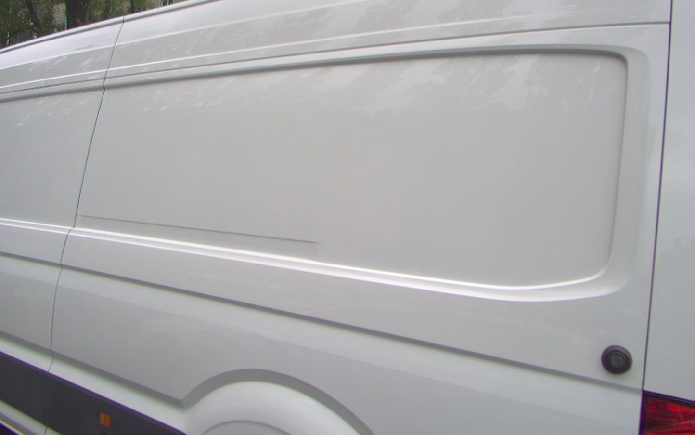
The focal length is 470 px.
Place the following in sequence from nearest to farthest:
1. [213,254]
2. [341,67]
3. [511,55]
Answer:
[511,55] → [341,67] → [213,254]

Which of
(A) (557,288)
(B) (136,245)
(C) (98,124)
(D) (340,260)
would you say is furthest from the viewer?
(C) (98,124)

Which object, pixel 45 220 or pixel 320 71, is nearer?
pixel 320 71

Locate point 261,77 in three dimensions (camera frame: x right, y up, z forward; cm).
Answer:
(-31, 48, 174)

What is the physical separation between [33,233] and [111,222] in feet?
2.14

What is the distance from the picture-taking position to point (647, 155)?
3.98ft

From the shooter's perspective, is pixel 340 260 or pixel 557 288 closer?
pixel 557 288

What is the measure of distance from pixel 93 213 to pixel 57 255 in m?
0.28

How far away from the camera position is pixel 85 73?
256 centimetres

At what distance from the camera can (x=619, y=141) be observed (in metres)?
1.01

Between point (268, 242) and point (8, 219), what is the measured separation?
205 centimetres

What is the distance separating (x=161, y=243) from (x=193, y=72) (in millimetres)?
717

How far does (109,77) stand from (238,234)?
51.9 inches

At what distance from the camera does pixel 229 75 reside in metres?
1.90

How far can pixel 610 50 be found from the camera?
108 centimetres

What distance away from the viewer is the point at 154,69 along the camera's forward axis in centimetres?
228

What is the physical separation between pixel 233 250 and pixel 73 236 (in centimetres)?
114

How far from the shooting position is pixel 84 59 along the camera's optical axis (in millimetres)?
2621

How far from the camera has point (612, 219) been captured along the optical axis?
1047 mm

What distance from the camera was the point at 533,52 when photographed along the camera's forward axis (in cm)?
111

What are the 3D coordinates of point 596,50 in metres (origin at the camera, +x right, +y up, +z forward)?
(0.55, 0.35, 1.08)

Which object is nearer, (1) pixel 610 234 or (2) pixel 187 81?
(1) pixel 610 234

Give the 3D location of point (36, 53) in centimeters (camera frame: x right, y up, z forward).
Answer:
(-188, 95, 295)
